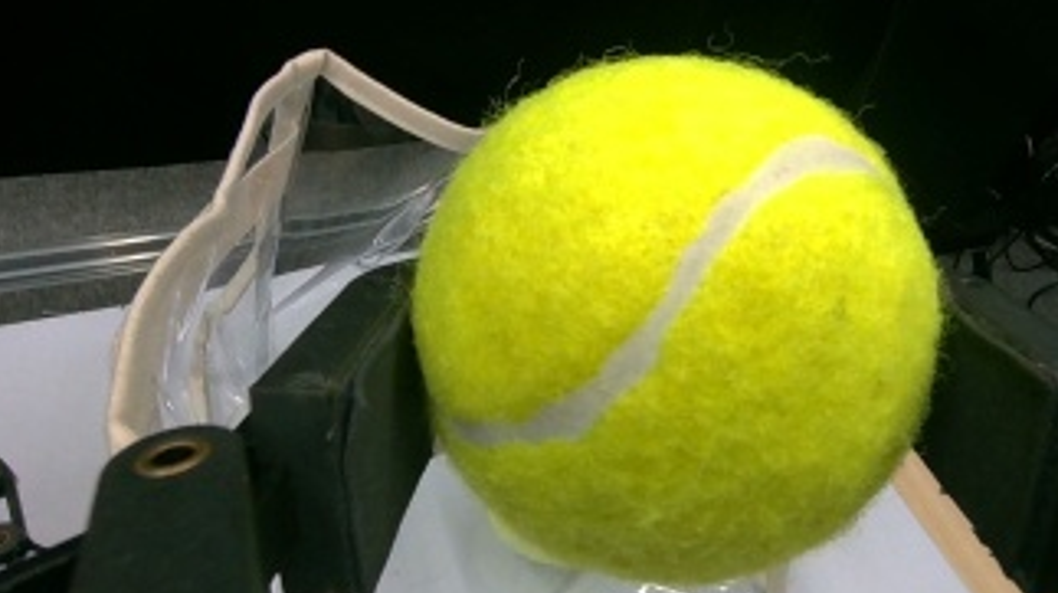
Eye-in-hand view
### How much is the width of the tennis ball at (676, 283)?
5.9 centimetres

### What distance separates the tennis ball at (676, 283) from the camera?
6.5 centimetres

